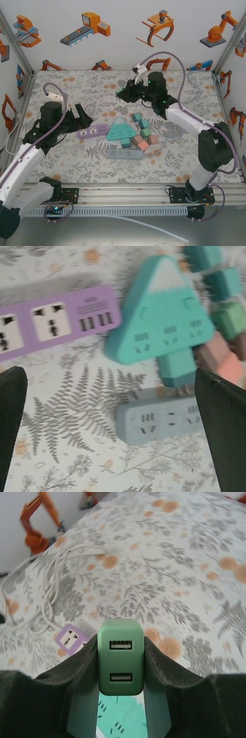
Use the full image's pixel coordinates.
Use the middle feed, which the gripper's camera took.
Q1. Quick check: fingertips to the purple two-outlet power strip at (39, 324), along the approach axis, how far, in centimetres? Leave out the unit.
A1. 11.0

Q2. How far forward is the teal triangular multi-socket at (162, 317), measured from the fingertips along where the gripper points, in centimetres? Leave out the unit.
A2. 15.8

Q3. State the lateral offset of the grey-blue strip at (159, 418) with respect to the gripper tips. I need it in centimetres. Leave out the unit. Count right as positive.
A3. +6.0

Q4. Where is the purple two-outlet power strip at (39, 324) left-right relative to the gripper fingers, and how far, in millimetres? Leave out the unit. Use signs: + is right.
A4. -69

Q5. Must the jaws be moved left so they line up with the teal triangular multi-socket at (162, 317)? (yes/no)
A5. No.

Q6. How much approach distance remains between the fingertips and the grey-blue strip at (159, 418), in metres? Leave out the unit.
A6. 0.069

